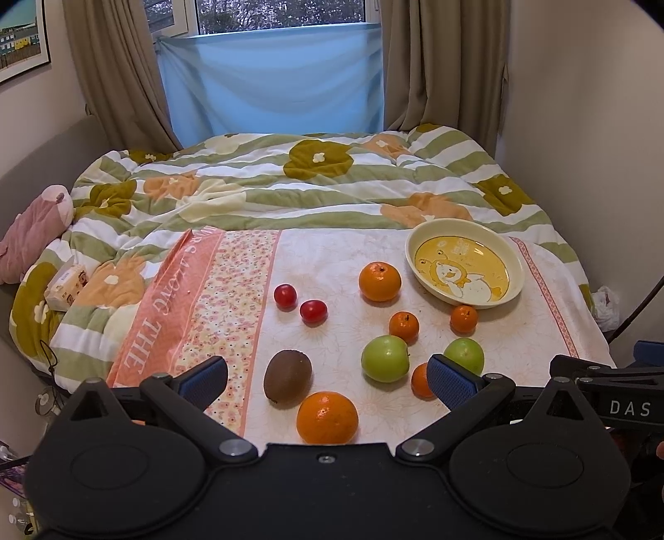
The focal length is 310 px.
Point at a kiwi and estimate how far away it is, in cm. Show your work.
Pixel: (287, 376)
Edges: (275, 405), (300, 351)
Size in the image = √((300 - 275)² + (405 - 351)²) = 60 px
Physical size ≈ 6.6 cm
Depth = focal length · physical size / size in the image = 310 · 6.6 / 60 = 34.1 cm
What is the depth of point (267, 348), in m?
0.379
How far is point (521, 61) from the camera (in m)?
0.919
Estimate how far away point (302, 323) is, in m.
0.408
